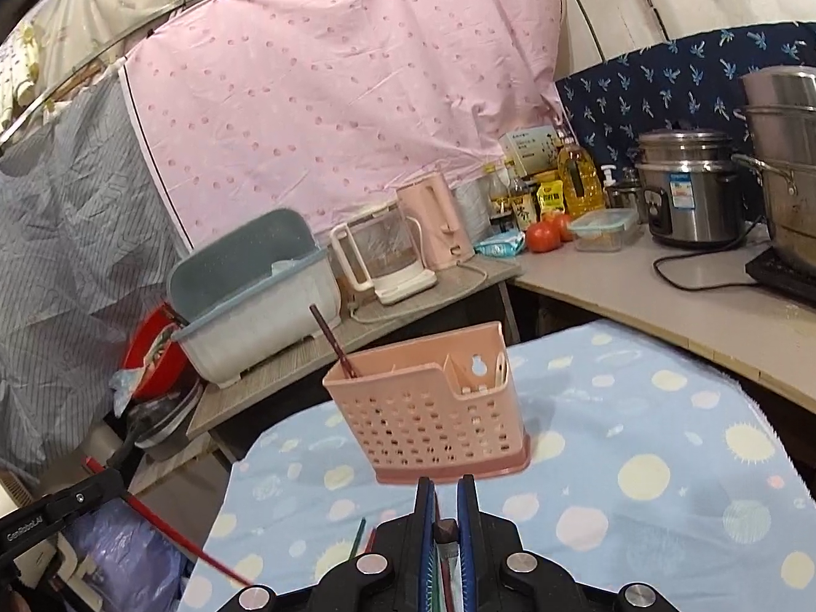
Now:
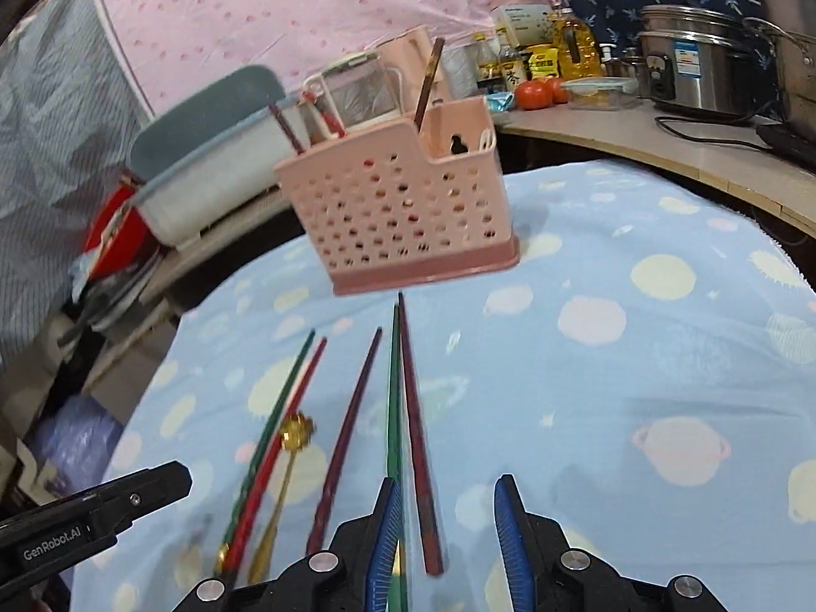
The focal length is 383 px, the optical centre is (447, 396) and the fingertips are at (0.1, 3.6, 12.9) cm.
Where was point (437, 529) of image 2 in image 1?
out of view
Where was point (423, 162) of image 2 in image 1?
[451, 398]
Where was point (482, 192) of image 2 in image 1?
[499, 418]
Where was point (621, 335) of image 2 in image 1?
[602, 540]
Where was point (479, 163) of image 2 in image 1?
[496, 398]
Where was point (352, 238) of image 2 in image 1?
[393, 446]
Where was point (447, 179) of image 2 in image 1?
[471, 409]
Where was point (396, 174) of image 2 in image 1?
[429, 406]
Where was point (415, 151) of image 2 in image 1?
[444, 389]
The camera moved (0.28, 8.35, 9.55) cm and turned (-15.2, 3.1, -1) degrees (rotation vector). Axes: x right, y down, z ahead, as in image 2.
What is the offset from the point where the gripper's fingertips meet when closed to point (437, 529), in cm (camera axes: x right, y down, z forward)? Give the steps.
Match in image 1: out of view, so can't triangulate
Estimated depth ≈ 17.6 cm
Right of the camera ≈ -0.5 cm
Down from the camera ≈ 6.4 cm
Offset = (right, down, depth) - fingertips = (-0.5, 6.4, 17.6) - (0.1, 3.6, 12.9) = (-0.6, 2.8, 4.7) cm
If I closed now, would that point be between the fingertips? no
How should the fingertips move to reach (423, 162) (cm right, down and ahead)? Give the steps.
Match in image 1: (451, 398)
Lens distortion: too large to triangulate
Estimated depth ≈ 24.8 cm
Right of the camera ≈ -1.8 cm
Down from the camera ≈ -17.5 cm
Offset = (right, down, depth) - fingertips = (-1.8, -17.5, 24.8) - (0.1, 3.6, 12.9) = (-1.9, -21.1, 11.9) cm
If I closed now, would that point be between the fingertips? no
